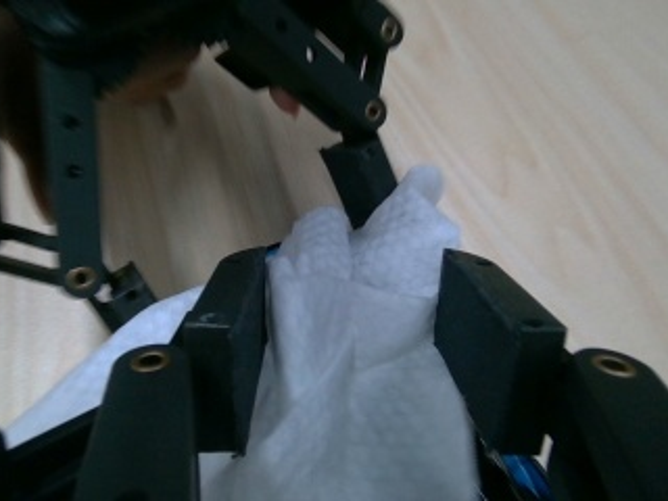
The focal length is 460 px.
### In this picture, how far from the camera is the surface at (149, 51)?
About 11.1 centimeters

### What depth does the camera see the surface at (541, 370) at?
About 6.8 centimeters

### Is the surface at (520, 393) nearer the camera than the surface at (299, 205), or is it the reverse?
The surface at (520, 393)

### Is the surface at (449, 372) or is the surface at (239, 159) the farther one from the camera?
The surface at (239, 159)

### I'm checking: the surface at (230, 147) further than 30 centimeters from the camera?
No

